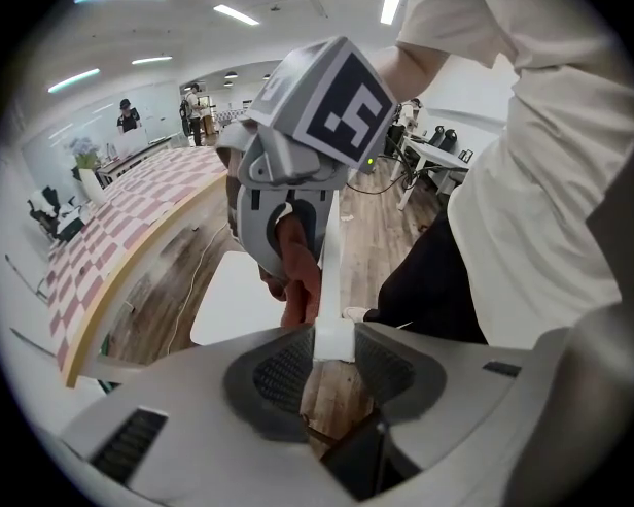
Question: Give me the depth of the surface at 236,208. Answer in centimeters.
Answer: Seen from the camera, the surface at 236,208 lies at a depth of 11.7 cm.

Question: What's the camera's distance to the surface at 390,112 in centimeters?
Answer: In camera coordinates, the surface at 390,112 has a depth of 7.3 cm.

Question: From the viewpoint of this shot, is the white rail @ 330,257 under 31 cm away? (Y/N)
Answer: Y

